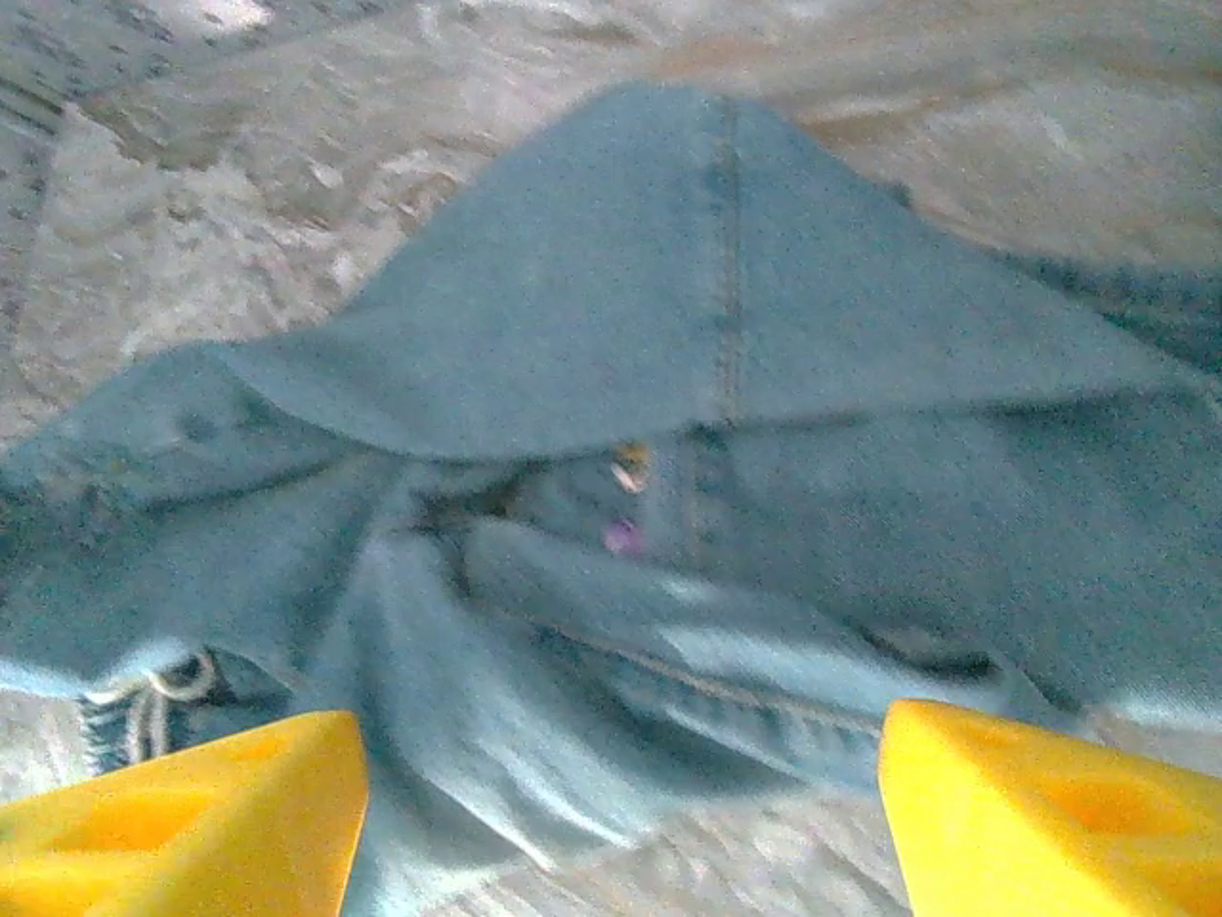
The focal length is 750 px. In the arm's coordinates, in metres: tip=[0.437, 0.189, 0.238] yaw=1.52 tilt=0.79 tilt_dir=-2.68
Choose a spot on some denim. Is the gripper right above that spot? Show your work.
Denim: pixel (927, 482)
Going straight down, the gripper lands at: (824, 679)
Offset right in the picture ≈ 0.028 m
Offset up in the picture ≈ 0.059 m
Picture right, in the arm's axes = (cos(yaw), sin(yaw)) = (cos(1.52), sin(1.52)) = (0.051, 0.999)
Picture up, in the arm's axes = (-sin(yaw), cos(yaw)) = (-0.999, 0.051)
Move = offset right × picture right + offset up × picture up = 0.028 × (0.051, 0.999) + 0.059 × (-0.999, 0.051) = (-0.058, 0.031) m
Goal = tip + move = (0.437, 0.189) + (-0.058, 0.031) = (0.379, 0.220) m
Distance to move = √((-0.058)² + 0.031²) = 0.066 m
Lined up (within 0.02 m)? 0.066 ≥ 0.02, so no
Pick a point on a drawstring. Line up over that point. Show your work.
Drawstring: pixel (167, 692)
Going straight down, the gripper lands at: (824, 679)
Offset right in the picture ≈ -0.369 m
Offset up in the picture ≈ -0.014 m
Picture right, in the arm's axes = (cos(yaw), sin(yaw)) = (cos(1.52), sin(1.52)) = (0.051, 0.999)
Picture up, in the arm's axes = (-sin(yaw), cos(yaw)) = (-0.999, 0.051)
Move = offset right × picture right + offset up × picture up = -0.369 × (0.051, 0.999) + (-0.014) × (-0.999, 0.051) = (-0.005, -0.369) m
Goal = tip + move = (0.437, 0.189) + (-0.005, -0.369) = (0.432, -0.180) m
Distance to move = √((-0.005)² + (-0.369)²) = 0.369 m
Lined up before the move (within 0.02 m)? 0.369 ≥ 0.02, so no
